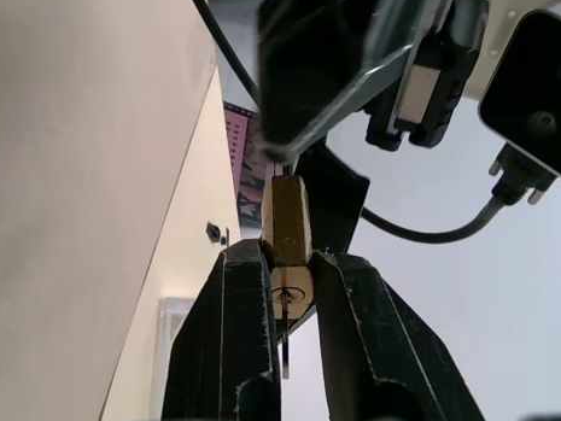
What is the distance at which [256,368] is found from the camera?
61 mm

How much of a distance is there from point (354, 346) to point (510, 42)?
113 mm

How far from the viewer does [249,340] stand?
65 millimetres

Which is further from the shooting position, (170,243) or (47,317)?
(170,243)

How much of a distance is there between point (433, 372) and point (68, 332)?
0.797 feet

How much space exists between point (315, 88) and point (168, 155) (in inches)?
15.40

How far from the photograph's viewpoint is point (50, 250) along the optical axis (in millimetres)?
237

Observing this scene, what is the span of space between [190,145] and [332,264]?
465 mm

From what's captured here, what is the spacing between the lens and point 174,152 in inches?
18.82

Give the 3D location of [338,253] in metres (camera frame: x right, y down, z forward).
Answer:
(0.011, 0.009, 0.096)

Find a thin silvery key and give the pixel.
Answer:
(284, 345)

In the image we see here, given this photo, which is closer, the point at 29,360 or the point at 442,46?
the point at 442,46

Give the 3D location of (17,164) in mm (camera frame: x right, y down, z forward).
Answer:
(-117, -21, 206)

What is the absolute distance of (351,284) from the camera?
0.079 metres

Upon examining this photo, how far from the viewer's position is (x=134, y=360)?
365 millimetres

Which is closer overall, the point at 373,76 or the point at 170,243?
the point at 373,76

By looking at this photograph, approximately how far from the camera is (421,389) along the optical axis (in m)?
0.062

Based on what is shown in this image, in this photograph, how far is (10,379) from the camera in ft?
0.662
